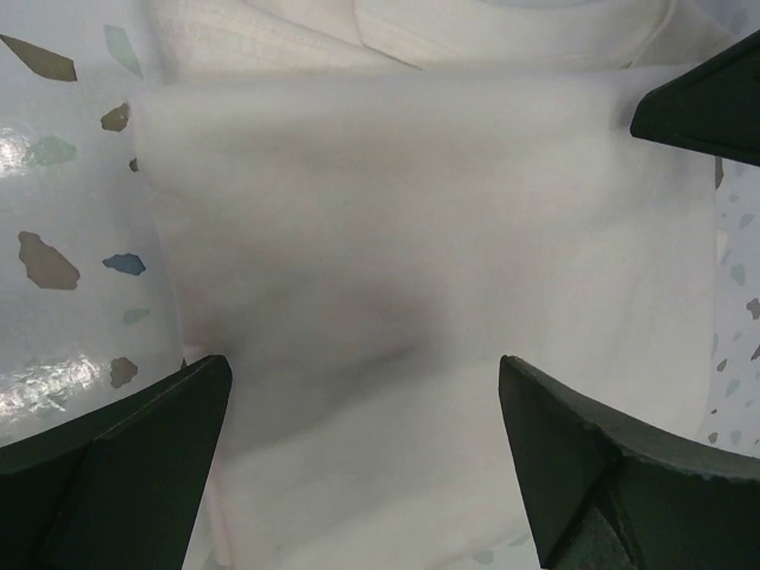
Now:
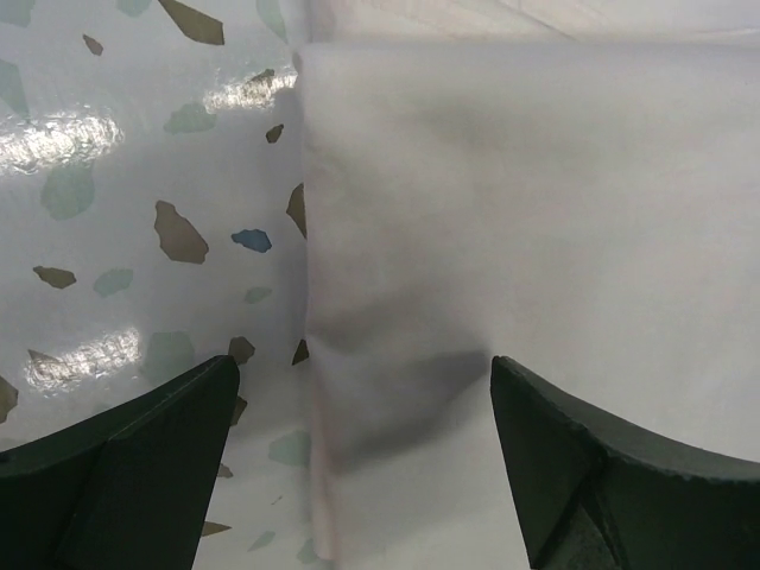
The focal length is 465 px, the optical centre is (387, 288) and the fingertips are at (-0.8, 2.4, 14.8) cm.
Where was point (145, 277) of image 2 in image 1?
[14, 306]
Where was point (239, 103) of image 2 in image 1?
[98, 136]
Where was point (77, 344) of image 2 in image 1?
out of view
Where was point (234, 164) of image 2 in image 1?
[98, 193]
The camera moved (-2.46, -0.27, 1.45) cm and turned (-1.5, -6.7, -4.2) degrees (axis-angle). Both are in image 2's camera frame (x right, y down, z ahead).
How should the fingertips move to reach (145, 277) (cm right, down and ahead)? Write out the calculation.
Same point in image 1: (14, 306)
Lens distortion: small
Corrected for the turn = (14, 306) rotated by (1.5, 6.7, 4.2) degrees = (96, 270)
Parallax in x = 96 - 145 = -49 px
Pixels from centre = 96 - 387 = -291 px
Depth = (focal length * move right - pixels from centre * move ahead) / parallax = (465 * (-2.46) - (-291) * 1.45) / (-49) = (-1143.9 - (-421.95)) / (-49) = -721.95 / (-49) = 14.7 cm
Right of the camera = (x - centre x) * depth / focal length = (145 - 387) * 14.7 / 465 = -7.7 cm
Down from the camera = (y - centre y) * depth / focal length = (277 - 288) * 14.7 / 465 = -0.3 cm
Offset = (right, down, depth) - fingertips = (-7.7, -0.3, 14.7) - (-0.8, 2.4, 14.8) = (-6.9, -2.7, -0.1) cm
Would the fingertips close on that exact spot? no
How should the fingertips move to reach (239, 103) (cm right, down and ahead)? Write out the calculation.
Same point in image 1: (98, 136)
Lens distortion: small
Corrected for the turn = (98, 136) rotated by (1.5, 6.7, 4.2) degrees = (178, 114)
Parallax in x = 178 - 239 = -61 px
Pixels from centre = 178 - 387 = -209 px
Depth = (focal length * move right - pixels from centre * move ahead) / parallax = (465 * (-2.46) - (-209) * 1.45) / (-61) = (-1143.9 - (-303.05)) / (-61) = -840.85 / (-61) = 13.8 cm
Right of the camera = (x - centre x) * depth / focal length = (239 - 387) * 13.8 / 465 = -4.4 cm
Down from the camera = (y - centre y) * depth / focal length = (103 - 288) * 13.8 / 465 = -5.5 cm
Offset = (right, down, depth) - fingertips = (-4.4, -5.5, 13.8) - (-0.8, 2.4, 14.8) = (-3.6, -7.9, -1.0) cm
Would the fingertips close on that exact spot? no
